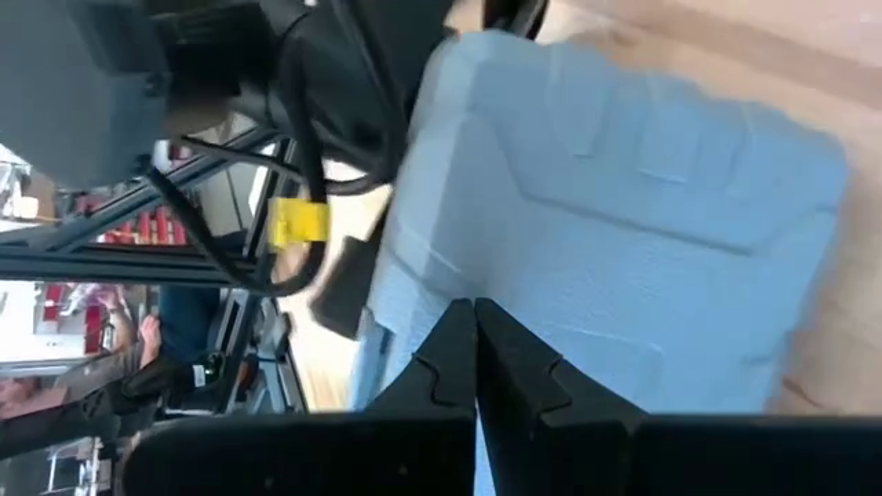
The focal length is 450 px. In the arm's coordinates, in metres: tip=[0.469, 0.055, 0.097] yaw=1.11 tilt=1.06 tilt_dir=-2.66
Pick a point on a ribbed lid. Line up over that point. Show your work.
Ribbed lid: pixel (622, 236)
Spot straight below the gripper: (547, 326)
Gap right in the picture ≈ 0.016 m
Gap up in the picture ≈ 0.024 m
Picture right, in the arm's axes = (cos(yaw), sin(yaw)) = (cos(1.11), sin(1.11)) = (0.445, 0.896)
Picture up, in the arm's axes = (-sin(yaw), cos(yaw)) = (-0.896, 0.445)
Move = gap right × picture right + gap up × picture up = 0.016 × (0.445, 0.896) + 0.024 × (-0.896, 0.445) = (-0.014, 0.025) m
Target = tip + move = (0.469, 0.055) + (-0.014, 0.025) = (0.455, 0.080) m
Distance to move = √((-0.014)² + 0.025²) = 0.029 m
Lined up to begin with (within 0.02 m)? 0.029 ≥ 0.02, so no
